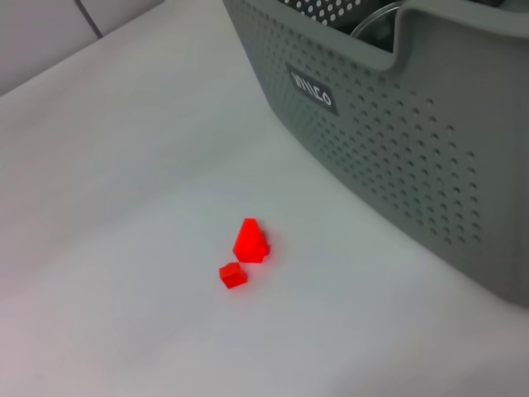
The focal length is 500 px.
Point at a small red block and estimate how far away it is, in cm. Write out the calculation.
Pixel: (232, 275)
Edge pixels: (227, 264), (237, 285)
Span in pixels = √((237 - 227)² + (285 - 264)²) = 23 px
Physical span ≈ 1.7 cm
Depth = focal length × physical span / span in pixels = 500 × 1.7 / 23 = 37.0 cm
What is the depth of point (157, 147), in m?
0.51
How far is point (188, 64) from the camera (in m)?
0.60
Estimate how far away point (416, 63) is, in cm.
20.2
